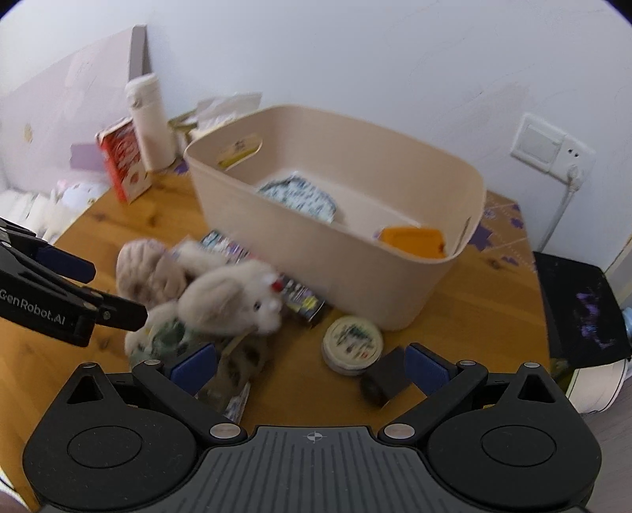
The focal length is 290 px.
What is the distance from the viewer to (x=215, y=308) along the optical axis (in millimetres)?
183

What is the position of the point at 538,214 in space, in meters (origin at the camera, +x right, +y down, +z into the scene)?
(0.440, -0.124, 0.454)

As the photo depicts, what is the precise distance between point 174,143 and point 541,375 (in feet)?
1.89

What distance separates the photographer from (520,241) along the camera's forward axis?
383mm

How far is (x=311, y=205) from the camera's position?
0.31 meters

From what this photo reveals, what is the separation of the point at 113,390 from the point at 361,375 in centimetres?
21.4

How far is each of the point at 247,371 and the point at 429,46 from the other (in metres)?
0.50

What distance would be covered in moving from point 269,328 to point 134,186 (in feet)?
1.15

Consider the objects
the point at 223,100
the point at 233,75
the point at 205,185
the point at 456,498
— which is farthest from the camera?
the point at 233,75

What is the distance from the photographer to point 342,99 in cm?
44.7

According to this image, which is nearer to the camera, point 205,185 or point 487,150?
point 205,185

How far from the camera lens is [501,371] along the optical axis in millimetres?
250

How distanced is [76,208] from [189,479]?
26.13 inches

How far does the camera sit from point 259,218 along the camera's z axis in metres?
0.24

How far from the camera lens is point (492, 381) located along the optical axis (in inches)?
3.07

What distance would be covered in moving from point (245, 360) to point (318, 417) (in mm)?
77

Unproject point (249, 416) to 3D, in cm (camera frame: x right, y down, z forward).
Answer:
(-5.5, 11.5, 21.9)

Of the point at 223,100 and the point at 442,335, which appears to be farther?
the point at 223,100

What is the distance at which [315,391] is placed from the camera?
23.7 cm

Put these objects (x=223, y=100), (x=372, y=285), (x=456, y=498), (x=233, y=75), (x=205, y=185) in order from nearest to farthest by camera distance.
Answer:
(x=456, y=498), (x=372, y=285), (x=205, y=185), (x=223, y=100), (x=233, y=75)

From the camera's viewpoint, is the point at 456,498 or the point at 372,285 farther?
the point at 372,285

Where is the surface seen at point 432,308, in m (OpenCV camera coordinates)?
(0.124, 0.034, 0.297)

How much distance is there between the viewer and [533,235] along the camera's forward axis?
1.596 ft
